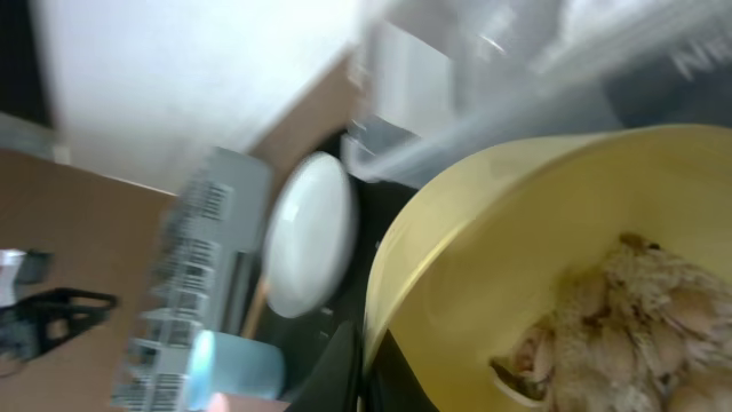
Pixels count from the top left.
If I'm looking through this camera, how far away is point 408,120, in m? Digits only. 0.207
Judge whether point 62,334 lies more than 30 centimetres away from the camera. Yes.
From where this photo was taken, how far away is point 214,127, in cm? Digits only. 77.9
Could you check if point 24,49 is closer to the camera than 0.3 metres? No.
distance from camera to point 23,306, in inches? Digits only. 17.8
